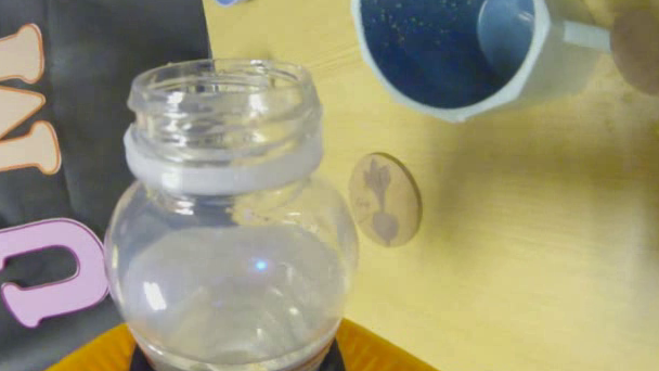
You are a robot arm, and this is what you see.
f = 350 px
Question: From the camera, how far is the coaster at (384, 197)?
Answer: I'd estimate 29.9 centimeters.

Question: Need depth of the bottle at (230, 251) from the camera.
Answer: 7.5 centimeters.

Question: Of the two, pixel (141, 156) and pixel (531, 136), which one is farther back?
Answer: The farther one is pixel (531, 136).

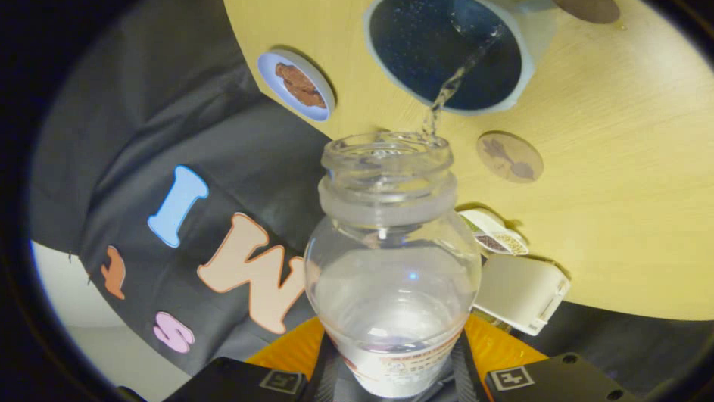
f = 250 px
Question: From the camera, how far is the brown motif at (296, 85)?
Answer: I'd estimate 39.7 centimeters.

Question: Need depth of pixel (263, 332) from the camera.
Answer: 67.7 centimeters.

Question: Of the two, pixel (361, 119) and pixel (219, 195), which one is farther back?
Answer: The farther one is pixel (219, 195).

